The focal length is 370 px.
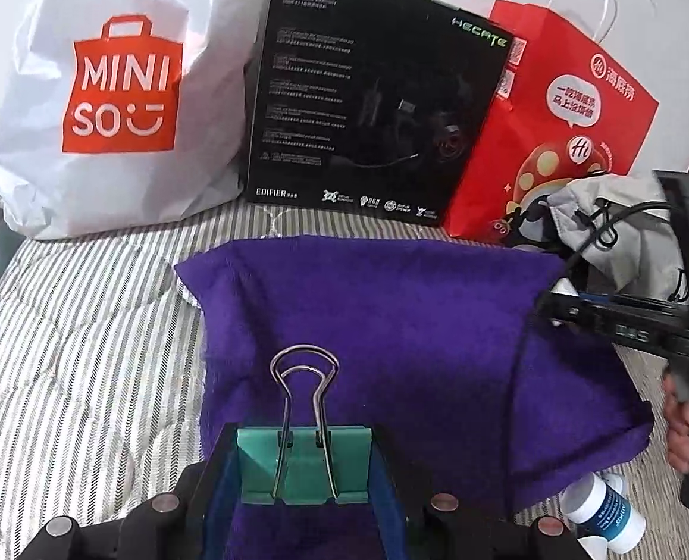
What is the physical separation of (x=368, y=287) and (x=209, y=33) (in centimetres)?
22.4

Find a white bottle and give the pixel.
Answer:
(604, 512)

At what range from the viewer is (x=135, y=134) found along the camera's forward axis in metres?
0.211

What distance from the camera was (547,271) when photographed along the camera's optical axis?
0.346 m

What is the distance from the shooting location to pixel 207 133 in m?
0.257

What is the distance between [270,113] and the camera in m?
0.292

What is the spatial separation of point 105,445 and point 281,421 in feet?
0.348

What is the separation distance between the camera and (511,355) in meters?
0.277

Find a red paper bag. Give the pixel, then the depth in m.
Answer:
(558,117), 0.293 m

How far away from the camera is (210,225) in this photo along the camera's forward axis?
0.317 m

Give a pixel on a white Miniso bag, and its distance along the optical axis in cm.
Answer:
(119, 87), 18.5 cm

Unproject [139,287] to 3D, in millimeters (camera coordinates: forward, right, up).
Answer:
(249, -156, -1)

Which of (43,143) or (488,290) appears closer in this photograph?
(43,143)

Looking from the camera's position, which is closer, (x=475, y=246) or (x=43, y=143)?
(x=43, y=143)

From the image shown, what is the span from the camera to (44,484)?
12.7 centimetres

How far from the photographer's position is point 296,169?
334mm

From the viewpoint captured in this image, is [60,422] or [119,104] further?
[119,104]

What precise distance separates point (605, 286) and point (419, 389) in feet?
0.907

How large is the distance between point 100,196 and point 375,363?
246 mm

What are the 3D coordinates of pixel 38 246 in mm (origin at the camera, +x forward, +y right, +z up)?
(256, -283, 46)

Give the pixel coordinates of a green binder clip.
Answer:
(303, 465)

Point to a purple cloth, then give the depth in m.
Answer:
(369,314), 0.270 m

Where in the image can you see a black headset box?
(369, 93)
